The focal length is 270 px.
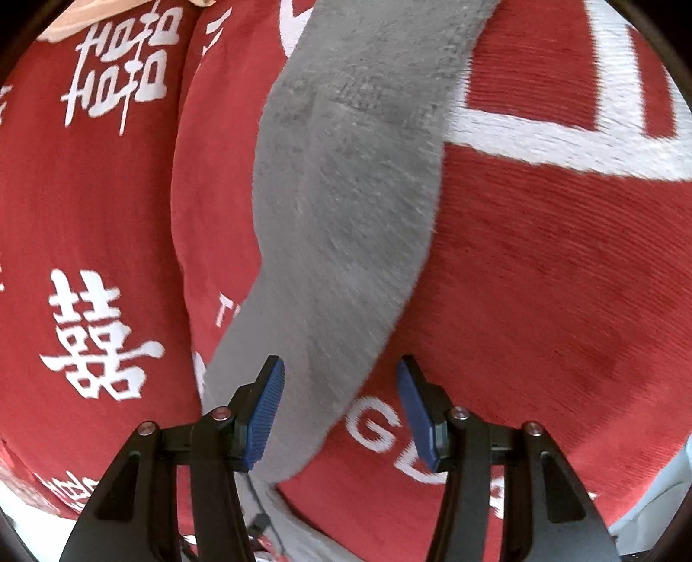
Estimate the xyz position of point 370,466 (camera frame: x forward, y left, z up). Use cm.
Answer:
(13.6, -1.9, -10.9)

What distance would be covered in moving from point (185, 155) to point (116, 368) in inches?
11.07

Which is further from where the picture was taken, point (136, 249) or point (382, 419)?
point (136, 249)

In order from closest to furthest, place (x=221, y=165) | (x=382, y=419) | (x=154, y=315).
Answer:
(x=382, y=419)
(x=221, y=165)
(x=154, y=315)

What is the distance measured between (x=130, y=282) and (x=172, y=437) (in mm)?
267

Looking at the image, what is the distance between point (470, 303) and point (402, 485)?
4.58 inches

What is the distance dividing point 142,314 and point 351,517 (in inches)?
12.47

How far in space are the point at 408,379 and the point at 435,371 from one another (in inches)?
0.59

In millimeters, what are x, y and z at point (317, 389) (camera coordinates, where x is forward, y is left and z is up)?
(152, 13, -61)

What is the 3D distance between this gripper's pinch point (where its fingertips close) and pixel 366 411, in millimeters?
32

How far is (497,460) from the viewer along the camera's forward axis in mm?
60

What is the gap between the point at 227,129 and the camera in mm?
158

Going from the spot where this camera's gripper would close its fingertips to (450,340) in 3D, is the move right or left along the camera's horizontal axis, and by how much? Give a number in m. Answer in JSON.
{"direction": "right", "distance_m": 0.042}

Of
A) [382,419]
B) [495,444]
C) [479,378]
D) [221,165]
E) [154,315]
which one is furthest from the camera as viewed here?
[154,315]

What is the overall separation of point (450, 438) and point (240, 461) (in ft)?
0.205

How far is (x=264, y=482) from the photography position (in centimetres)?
22.5

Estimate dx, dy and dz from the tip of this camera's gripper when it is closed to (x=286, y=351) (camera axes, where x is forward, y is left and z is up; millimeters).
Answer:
(35, 35, -4)

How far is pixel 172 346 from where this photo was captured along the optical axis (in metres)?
0.320

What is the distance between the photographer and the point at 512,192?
0.226 ft

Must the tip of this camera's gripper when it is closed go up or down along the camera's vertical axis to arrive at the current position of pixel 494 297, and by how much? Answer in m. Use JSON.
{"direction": "up", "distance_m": 0.033}

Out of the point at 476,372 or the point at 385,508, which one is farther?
the point at 385,508

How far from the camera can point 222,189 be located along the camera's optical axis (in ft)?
0.594

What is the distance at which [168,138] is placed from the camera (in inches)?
8.54

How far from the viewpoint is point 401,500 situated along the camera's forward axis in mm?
124

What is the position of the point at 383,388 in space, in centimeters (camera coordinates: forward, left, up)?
(12.1, -2.1, -4.8)

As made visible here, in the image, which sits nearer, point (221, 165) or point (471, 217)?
point (471, 217)

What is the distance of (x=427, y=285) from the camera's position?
97mm
